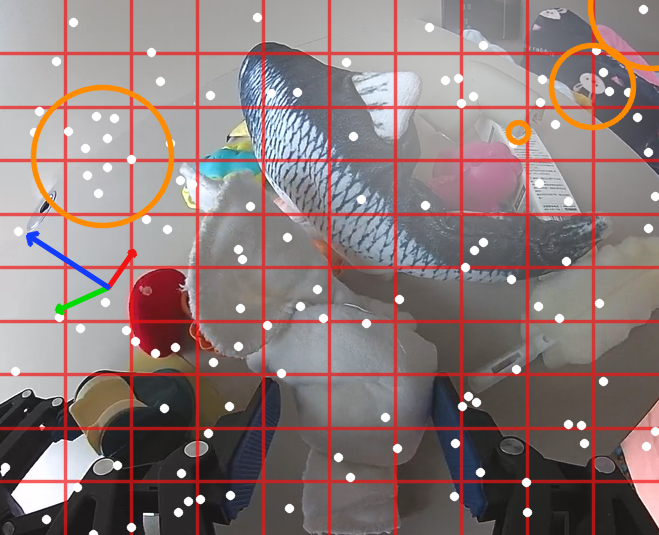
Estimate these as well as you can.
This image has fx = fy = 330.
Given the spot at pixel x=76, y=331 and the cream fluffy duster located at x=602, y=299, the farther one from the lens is the spot at pixel x=76, y=331.
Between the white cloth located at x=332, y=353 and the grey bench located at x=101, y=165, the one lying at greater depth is the grey bench.
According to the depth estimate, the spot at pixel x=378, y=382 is 0.095 metres from the camera.
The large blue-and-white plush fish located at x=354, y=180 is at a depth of 0.117 metres.
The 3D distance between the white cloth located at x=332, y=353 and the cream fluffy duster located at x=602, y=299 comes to 0.104 metres.
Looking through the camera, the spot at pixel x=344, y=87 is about 0.115 metres away.
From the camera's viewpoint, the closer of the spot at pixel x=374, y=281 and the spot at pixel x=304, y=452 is the spot at pixel x=304, y=452.
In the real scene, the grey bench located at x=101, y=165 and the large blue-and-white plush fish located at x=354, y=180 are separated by 0.360 metres, point to point.
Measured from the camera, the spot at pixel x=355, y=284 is 0.165 metres away.
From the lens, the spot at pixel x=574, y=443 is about 0.103 metres away.
